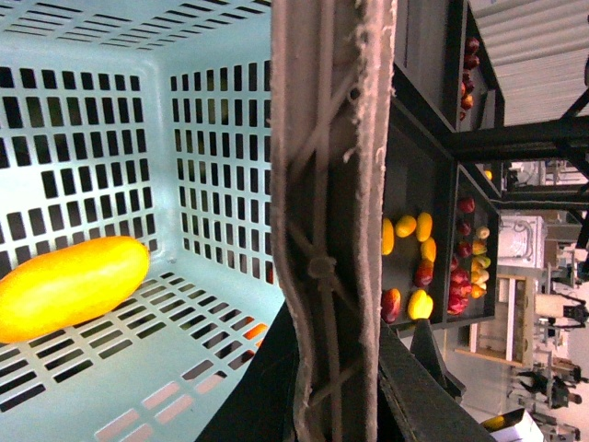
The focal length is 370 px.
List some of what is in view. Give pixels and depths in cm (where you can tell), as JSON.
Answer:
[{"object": "brown ribbed plastic handle", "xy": [327, 184]}, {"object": "long smooth yellow mango", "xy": [69, 286], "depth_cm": 26.0}]

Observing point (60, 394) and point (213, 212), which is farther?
point (213, 212)

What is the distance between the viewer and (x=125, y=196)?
12.87 inches

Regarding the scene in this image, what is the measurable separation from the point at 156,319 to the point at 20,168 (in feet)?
0.497

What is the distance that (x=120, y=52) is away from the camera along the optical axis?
0.294 metres

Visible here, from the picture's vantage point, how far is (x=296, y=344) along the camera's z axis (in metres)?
0.078

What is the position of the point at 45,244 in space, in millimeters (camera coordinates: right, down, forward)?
(-194, 14, 284)

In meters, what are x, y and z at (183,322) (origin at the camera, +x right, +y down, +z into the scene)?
(-0.092, 0.080, 0.304)

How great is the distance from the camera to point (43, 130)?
0.878ft

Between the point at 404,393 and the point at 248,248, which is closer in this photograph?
the point at 404,393

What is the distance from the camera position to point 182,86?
0.316 meters

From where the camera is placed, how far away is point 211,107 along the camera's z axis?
0.993 feet

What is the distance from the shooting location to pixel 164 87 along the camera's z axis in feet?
1.071

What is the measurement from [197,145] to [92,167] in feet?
0.285

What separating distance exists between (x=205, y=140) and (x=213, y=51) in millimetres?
71

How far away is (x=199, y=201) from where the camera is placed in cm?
34.3
